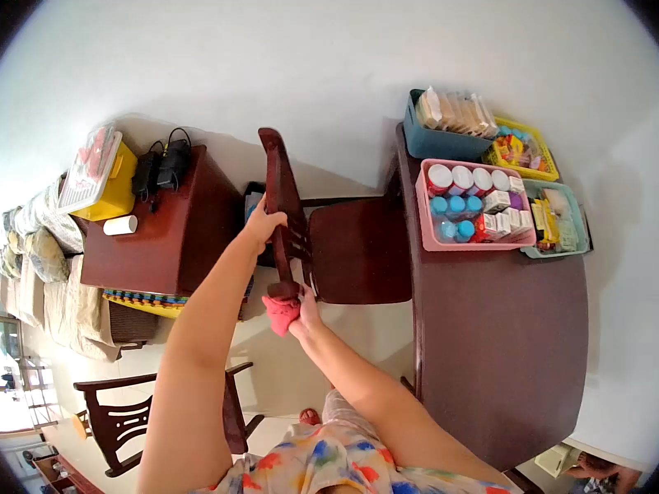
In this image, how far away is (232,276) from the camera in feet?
1.27

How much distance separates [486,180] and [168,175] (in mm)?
1001

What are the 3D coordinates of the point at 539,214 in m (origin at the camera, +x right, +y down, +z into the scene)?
(0.641, -0.107, 0.574)

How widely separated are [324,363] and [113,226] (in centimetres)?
93.3

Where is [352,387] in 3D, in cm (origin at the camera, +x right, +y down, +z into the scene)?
(4.0, 24.2, 38.5)

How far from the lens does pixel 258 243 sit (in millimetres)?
449

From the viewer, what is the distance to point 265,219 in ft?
1.57

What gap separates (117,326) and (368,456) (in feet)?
4.37

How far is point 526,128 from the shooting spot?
650mm

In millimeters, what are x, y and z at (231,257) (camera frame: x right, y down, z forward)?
(-163, 17, 399)

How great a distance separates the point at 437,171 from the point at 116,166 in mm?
1024

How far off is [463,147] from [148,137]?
1.12 meters

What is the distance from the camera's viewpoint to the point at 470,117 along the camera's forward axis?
1.847ft

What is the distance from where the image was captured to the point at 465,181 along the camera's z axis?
579mm

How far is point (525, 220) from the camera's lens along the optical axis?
1.779ft

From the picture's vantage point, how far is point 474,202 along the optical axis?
61.1 cm

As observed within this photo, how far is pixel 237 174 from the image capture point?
104.6cm
